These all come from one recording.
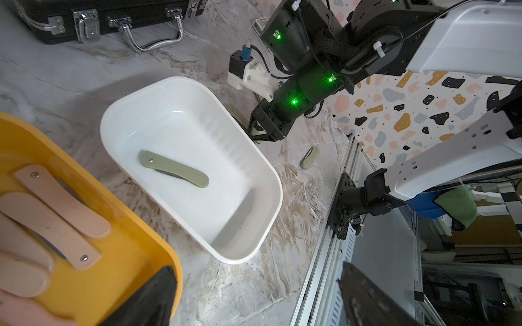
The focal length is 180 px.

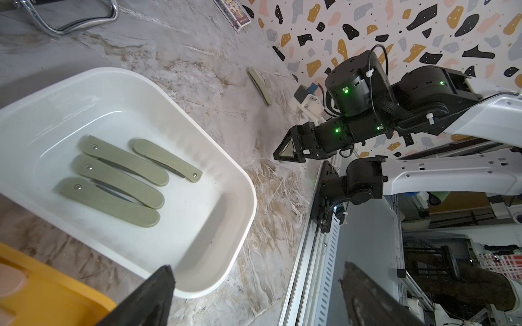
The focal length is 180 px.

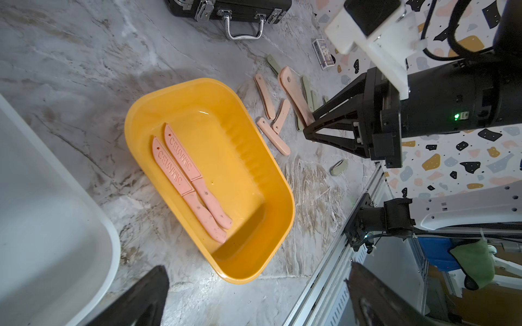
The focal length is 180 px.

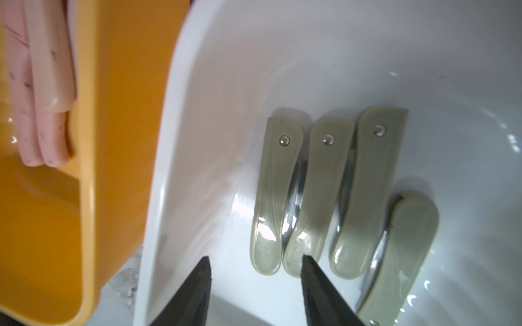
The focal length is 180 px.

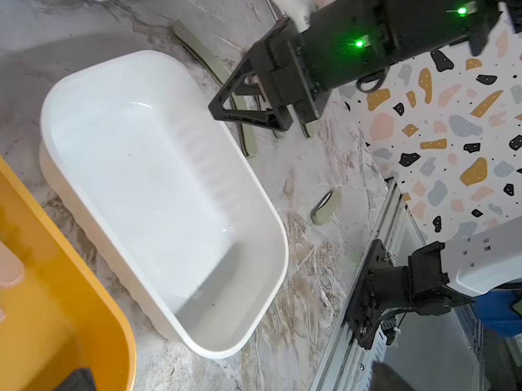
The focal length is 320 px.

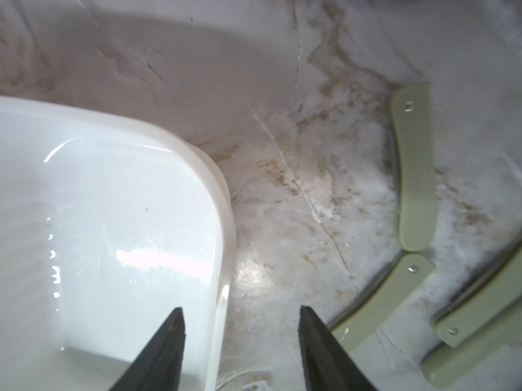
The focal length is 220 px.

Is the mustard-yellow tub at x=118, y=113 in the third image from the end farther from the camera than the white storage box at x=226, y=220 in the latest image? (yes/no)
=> No.
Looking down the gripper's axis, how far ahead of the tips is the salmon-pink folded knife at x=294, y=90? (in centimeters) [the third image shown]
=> Approximately 18 cm.
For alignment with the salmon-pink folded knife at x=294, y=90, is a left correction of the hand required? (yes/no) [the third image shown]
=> No.
